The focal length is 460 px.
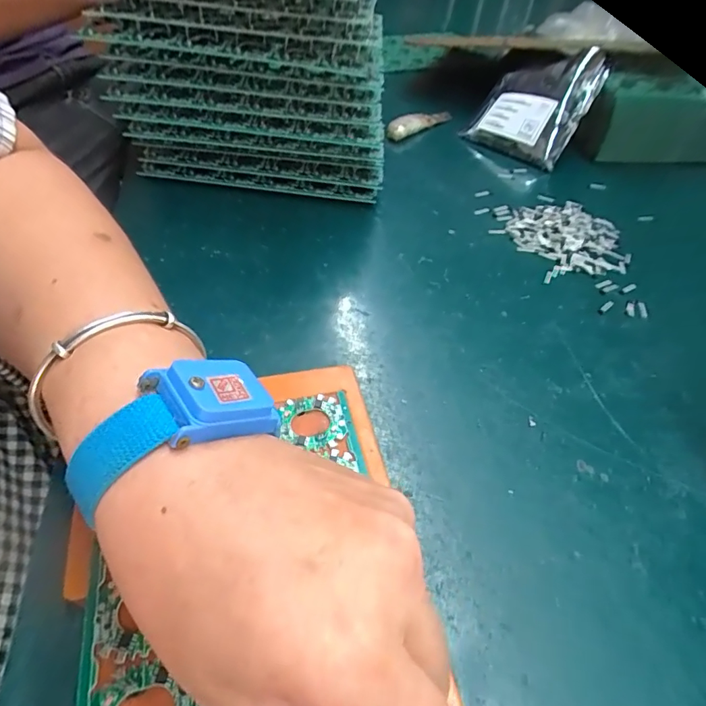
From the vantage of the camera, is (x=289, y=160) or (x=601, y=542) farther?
(x=289, y=160)

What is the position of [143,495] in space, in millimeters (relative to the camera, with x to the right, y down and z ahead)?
(-56, 38, 123)

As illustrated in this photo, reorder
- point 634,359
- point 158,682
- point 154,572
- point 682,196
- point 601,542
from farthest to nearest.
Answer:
point 682,196, point 634,359, point 601,542, point 158,682, point 154,572

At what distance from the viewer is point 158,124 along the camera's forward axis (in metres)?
0.355

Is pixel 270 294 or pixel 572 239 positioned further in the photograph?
pixel 572 239

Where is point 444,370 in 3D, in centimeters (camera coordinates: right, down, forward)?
(5.7, 1.1, 28.7)

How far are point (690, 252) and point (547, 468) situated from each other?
0.880 feet

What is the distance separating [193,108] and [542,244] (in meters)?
0.298

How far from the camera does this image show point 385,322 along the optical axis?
1.019 feet

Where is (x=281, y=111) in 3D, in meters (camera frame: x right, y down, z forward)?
(-0.055, -0.188, 0.356)

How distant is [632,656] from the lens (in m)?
0.192

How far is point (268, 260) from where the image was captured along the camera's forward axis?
0.341m

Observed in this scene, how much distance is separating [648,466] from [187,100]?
39.7 centimetres

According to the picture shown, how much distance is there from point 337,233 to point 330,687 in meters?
0.319

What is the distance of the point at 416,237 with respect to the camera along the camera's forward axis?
37.6cm

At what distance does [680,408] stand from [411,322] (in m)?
0.173

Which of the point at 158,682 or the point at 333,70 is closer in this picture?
the point at 158,682

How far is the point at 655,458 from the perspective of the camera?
0.256 metres

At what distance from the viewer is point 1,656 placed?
0.229m

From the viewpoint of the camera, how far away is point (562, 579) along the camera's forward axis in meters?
0.210

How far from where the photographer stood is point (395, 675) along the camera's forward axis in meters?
0.103

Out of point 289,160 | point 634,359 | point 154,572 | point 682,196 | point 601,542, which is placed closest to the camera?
point 154,572

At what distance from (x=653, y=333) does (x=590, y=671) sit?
0.742 ft
